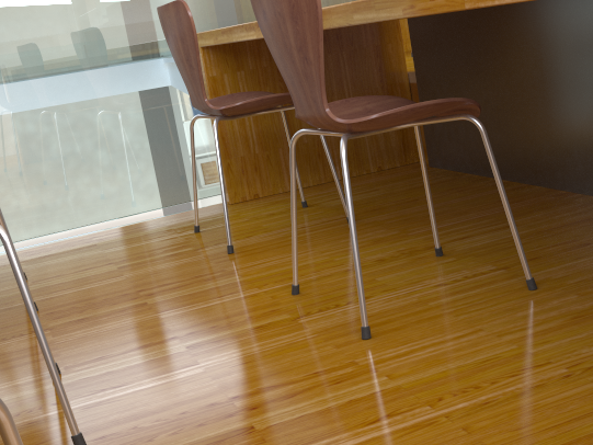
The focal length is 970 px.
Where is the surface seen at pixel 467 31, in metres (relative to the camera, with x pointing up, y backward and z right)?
(0.61, -3.05, 0.54)

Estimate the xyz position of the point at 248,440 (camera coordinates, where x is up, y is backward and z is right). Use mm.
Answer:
(-318, -1436, -69)

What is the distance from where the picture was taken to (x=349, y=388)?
61.3 inches

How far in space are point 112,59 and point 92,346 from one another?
4.95 ft

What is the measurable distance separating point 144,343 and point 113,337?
0.38ft

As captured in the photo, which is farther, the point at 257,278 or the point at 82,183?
the point at 82,183

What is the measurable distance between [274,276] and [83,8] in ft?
4.56

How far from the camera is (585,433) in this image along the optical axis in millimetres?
1245

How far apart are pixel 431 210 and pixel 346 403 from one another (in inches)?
32.2

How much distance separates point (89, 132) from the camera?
3312 millimetres

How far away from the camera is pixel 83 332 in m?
2.17

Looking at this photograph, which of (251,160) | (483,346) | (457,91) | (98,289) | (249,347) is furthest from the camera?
(251,160)

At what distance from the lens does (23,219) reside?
3.27 metres

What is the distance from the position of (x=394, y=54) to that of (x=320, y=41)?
1915mm

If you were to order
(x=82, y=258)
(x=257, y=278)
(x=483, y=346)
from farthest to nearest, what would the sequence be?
(x=82, y=258)
(x=257, y=278)
(x=483, y=346)

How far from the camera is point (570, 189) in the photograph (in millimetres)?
2692

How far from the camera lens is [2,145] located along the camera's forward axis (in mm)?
3212

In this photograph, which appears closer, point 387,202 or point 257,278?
point 257,278

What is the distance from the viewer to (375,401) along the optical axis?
4.87ft

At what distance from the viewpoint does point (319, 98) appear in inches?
71.8

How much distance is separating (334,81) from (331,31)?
0.18 metres

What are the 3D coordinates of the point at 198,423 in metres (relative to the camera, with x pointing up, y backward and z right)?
(-0.31, -1.53, -0.15)

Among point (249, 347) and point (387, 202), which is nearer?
point (249, 347)
